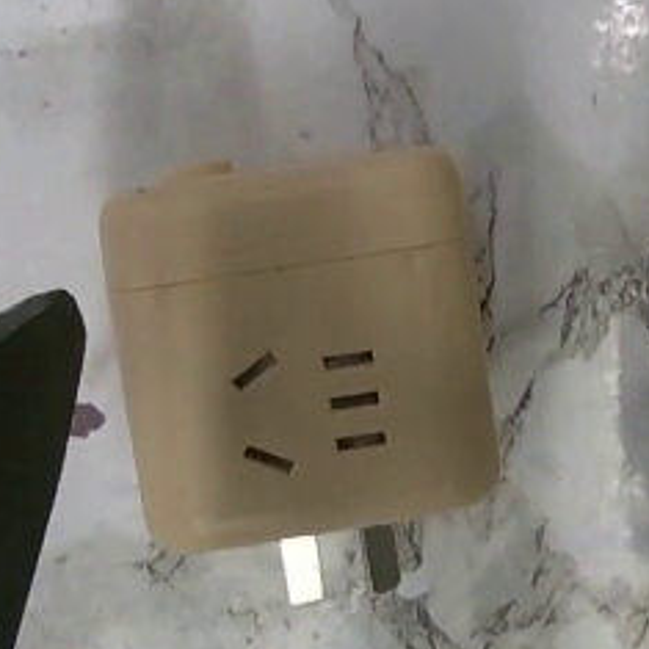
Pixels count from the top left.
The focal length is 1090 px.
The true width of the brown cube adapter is 0.055 m.
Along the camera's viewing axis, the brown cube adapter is 0.163 m out.
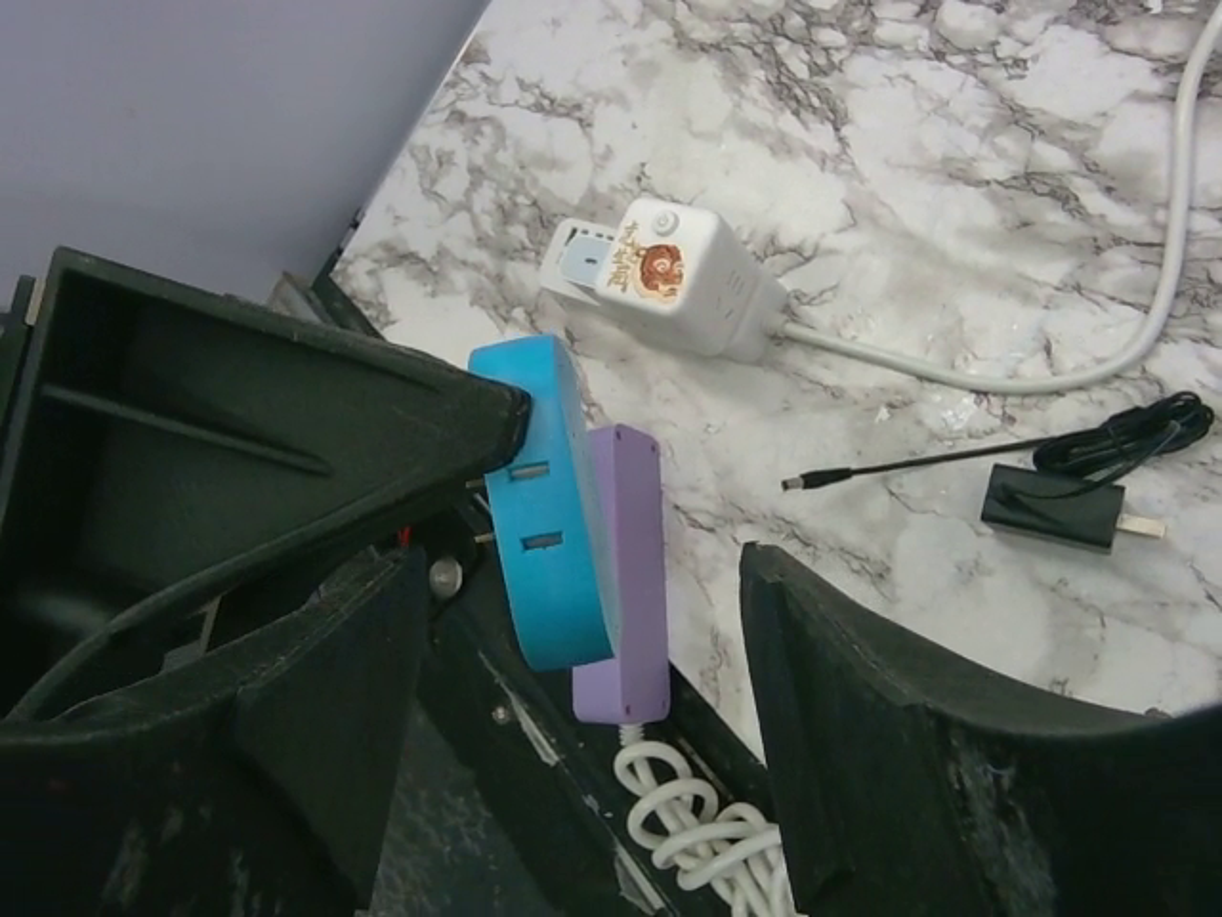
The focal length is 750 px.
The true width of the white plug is 0.075 m.
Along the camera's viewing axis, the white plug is 0.353 m out.
